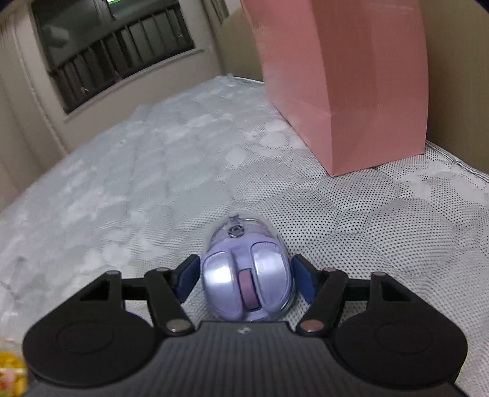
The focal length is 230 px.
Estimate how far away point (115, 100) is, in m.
1.638
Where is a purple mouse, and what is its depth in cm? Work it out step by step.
Pixel: (248, 275)
Endpoints: (201, 269), (290, 263)
Size in pixels = √((290 - 201)² + (269 - 263)²) = 89 px
Real size ≈ 4.7 cm
Distance = focal length × real size / size in pixels = 230 × 4.7 / 89 = 12.1 cm
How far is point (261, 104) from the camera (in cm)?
45.1
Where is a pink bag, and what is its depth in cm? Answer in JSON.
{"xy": [345, 82], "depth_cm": 15.2}
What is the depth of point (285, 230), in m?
0.184
